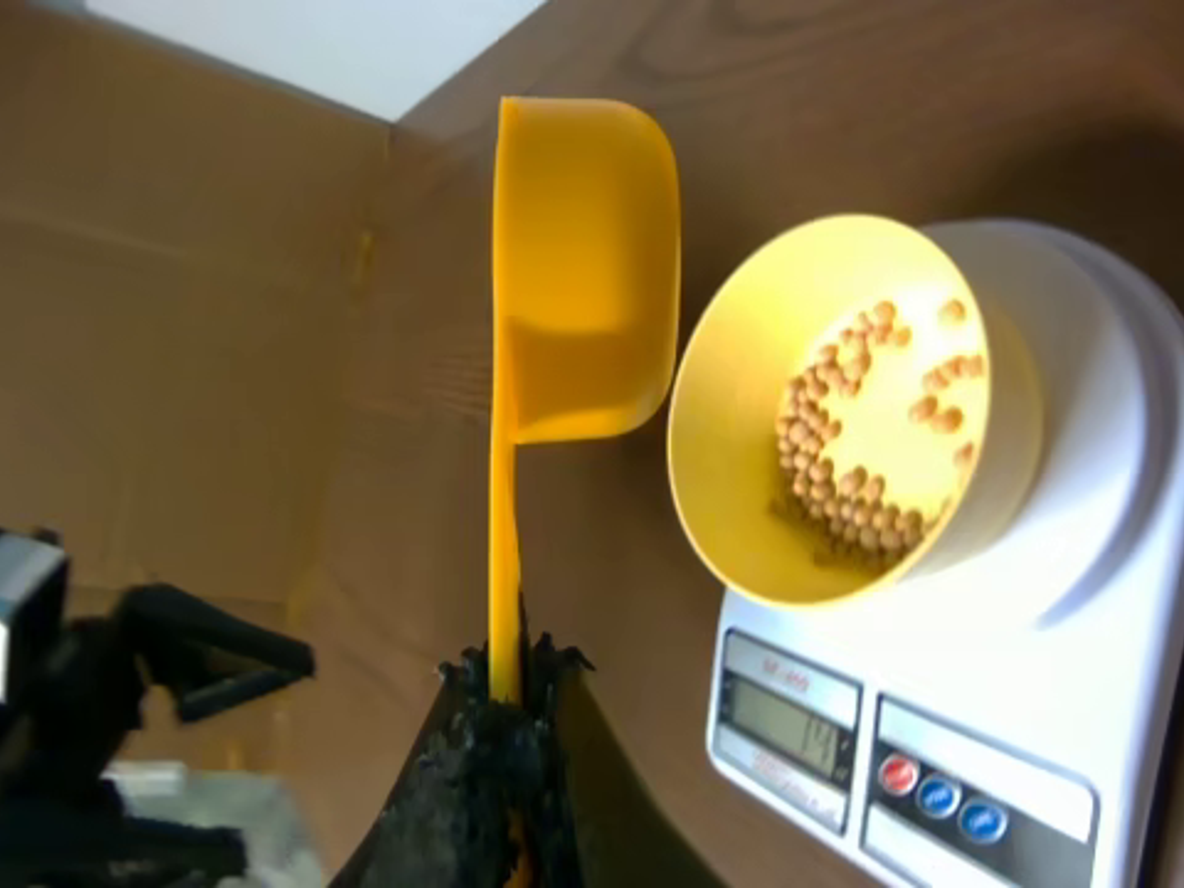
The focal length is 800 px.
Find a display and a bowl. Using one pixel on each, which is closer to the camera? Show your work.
Display: pixel (770, 716), depth ≈ 31.1 cm
Bowl: pixel (847, 262), depth ≈ 24.9 cm
Compare the depths: 24.9 < 31.1
Answer: bowl
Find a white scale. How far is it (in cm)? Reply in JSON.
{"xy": [938, 716], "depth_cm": 25.0}
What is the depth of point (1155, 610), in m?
0.205
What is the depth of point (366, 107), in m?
0.945
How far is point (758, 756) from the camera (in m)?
0.315
